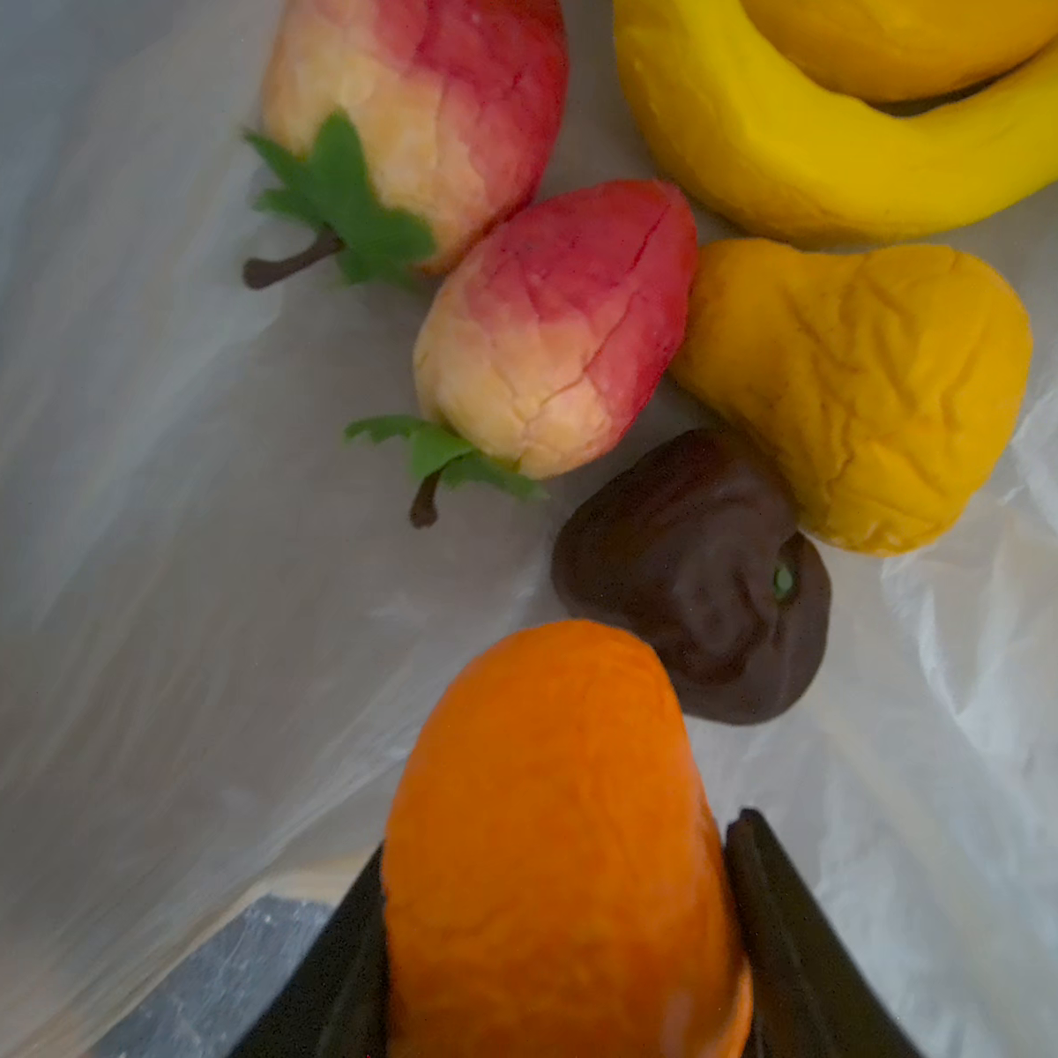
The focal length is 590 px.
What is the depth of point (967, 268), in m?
0.117
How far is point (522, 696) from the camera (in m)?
0.077
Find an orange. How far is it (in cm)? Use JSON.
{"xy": [564, 942], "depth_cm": 6.1}
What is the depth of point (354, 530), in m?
0.149
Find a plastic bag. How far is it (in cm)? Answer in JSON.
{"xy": [100, 629], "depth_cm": 14.0}
